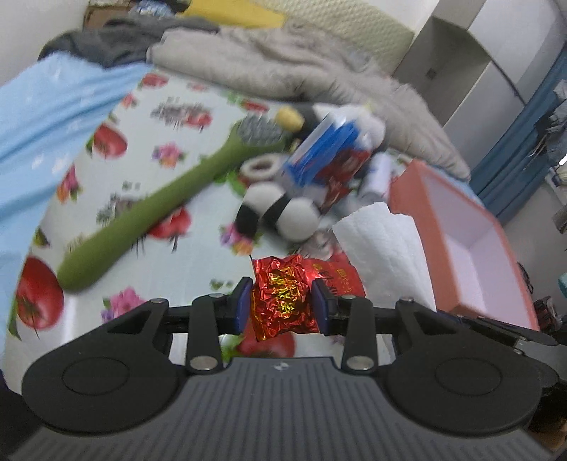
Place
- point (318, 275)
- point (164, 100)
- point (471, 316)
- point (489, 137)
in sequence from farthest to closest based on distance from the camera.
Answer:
1. point (489, 137)
2. point (164, 100)
3. point (471, 316)
4. point (318, 275)

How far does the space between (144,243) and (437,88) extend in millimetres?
2435

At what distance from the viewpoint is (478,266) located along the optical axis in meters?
0.519

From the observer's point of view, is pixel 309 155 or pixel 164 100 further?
pixel 164 100

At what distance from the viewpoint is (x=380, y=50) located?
64.13 inches

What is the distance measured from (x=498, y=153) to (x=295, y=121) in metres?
2.485

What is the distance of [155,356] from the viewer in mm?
56

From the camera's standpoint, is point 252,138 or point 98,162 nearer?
point 98,162

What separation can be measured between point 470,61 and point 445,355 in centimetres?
238.7

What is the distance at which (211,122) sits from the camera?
482 millimetres

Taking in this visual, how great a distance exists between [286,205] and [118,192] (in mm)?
225

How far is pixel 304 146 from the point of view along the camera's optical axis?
41.7 centimetres

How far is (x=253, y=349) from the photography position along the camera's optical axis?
0.250 m

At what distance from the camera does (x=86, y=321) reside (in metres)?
0.192

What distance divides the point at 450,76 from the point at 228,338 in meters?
2.426

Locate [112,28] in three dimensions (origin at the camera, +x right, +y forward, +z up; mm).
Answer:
(-579, 571, 662)

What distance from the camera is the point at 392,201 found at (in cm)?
50.2

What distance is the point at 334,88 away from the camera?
2.159ft

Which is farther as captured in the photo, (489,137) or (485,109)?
(489,137)

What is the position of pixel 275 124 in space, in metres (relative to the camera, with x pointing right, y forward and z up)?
(-0.014, 0.475, 0.186)

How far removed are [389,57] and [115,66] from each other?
1.958 m

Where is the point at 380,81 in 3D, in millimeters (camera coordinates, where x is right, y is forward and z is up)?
(447, 1035, 653)

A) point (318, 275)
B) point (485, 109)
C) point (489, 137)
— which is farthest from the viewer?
point (489, 137)
